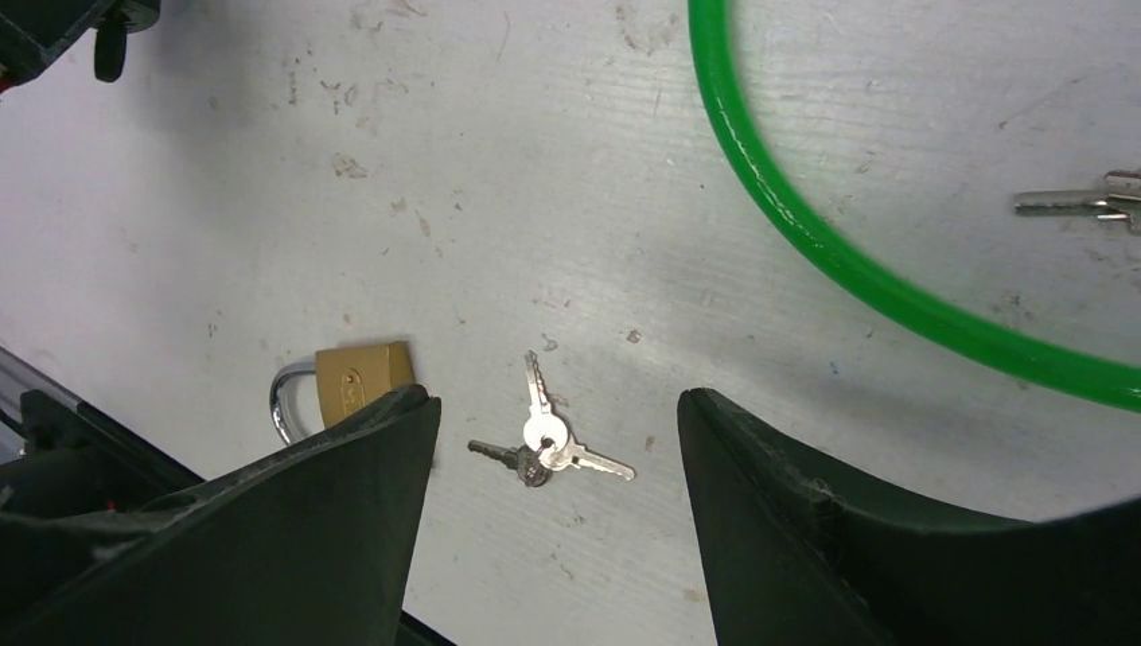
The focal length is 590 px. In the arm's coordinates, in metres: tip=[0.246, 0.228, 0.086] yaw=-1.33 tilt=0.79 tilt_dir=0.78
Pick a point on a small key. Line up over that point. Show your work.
Small key: at (521, 460)
Going straight down, the gripper lands at: (656, 328)
Gap right in the picture ~ -0.060 m
Gap up in the picture ~ -0.067 m
Picture right, in the arm's axes = (cos(yaw), sin(yaw)) = (cos(-1.33), sin(-1.33)) = (0.238, -0.971)
Picture up, in the arm's axes = (-sin(yaw), cos(yaw)) = (0.971, 0.238)
Move = gap right * picture right + gap up * picture up = -0.060 * (0.238, -0.971) + (-0.067) * (0.971, 0.238) = (-0.079, 0.042) m
Target = tip + move = (0.246, 0.228) + (-0.079, 0.042) = (0.167, 0.270) m
Distance to move = sqrt((-0.079)**2 + 0.042**2) = 0.089 m
Lined up already (within 0.02 m)? 0.089 >= 0.02, so no
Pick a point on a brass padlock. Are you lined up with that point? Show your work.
Brass padlock: at (358, 370)
Going straight down, the gripper lands at: (656, 328)
Gap right in the picture ~ -0.142 m
Gap up in the picture ~ -0.033 m
Picture right, in the arm's axes = (cos(yaw), sin(yaw)) = (cos(-1.33), sin(-1.33)) = (0.238, -0.971)
Picture up, in the arm's axes = (-sin(yaw), cos(yaw)) = (0.971, 0.238)
Move = gap right * picture right + gap up * picture up = -0.142 * (0.238, -0.971) + (-0.033) * (0.971, 0.238) = (-0.066, 0.130) m
Target = tip + move = (0.246, 0.228) + (-0.066, 0.130) = (0.180, 0.358) m
Distance to move = sqrt((-0.066)**2 + 0.130**2) = 0.146 m
Lined up (within 0.02 m)? 0.146 >= 0.02, so no
